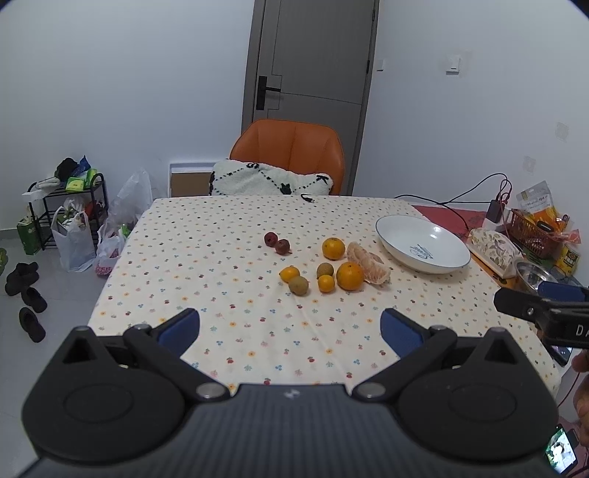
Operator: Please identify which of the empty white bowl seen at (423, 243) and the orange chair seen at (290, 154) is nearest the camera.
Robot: The empty white bowl is closest.
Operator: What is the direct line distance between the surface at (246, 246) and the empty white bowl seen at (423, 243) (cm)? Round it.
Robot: ~38 centimeters
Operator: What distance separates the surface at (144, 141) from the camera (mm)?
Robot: The camera is 1585 millimeters from the surface at (144, 141).
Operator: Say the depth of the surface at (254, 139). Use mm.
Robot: Roughly 1107 millimeters.
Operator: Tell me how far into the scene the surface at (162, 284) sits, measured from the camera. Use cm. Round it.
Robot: Approximately 37 centimeters.
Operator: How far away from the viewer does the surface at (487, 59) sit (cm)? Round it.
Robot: That's 76 centimeters.
